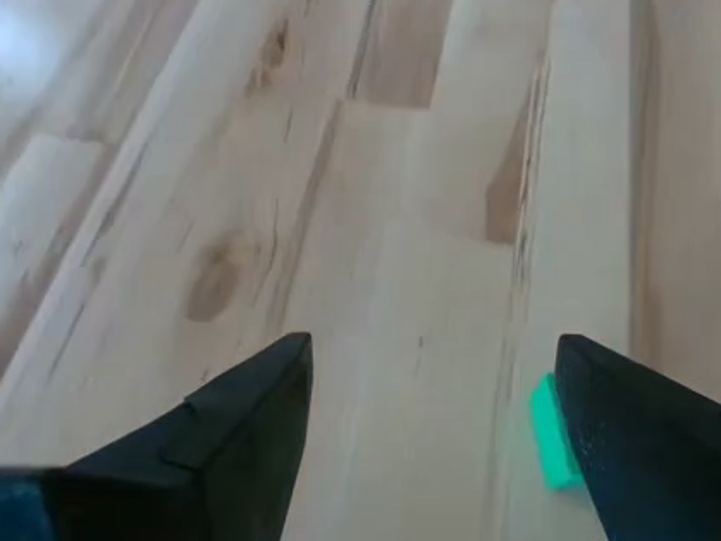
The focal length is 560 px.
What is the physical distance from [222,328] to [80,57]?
172 mm

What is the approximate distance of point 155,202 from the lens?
239mm

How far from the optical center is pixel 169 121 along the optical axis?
260mm

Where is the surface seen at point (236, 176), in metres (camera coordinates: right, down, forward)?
(-0.053, -0.040, 0.242)

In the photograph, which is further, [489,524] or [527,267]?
[527,267]

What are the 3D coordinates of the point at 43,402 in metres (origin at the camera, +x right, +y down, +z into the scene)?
(-0.112, 0.047, 0.203)

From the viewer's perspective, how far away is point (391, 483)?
181mm

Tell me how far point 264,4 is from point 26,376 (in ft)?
0.684

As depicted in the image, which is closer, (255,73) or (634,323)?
(634,323)

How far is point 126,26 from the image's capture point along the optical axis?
0.961 ft

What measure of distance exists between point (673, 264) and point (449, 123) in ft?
0.359

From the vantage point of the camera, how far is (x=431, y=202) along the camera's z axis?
228 millimetres

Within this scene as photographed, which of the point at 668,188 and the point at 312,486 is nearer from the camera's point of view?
the point at 312,486

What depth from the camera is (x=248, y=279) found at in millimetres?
219

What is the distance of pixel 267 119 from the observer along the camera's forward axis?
25.5 centimetres

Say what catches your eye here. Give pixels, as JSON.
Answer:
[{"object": "block", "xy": [553, 433]}]

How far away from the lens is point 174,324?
0.213 metres

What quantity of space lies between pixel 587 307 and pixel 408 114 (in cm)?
11.5
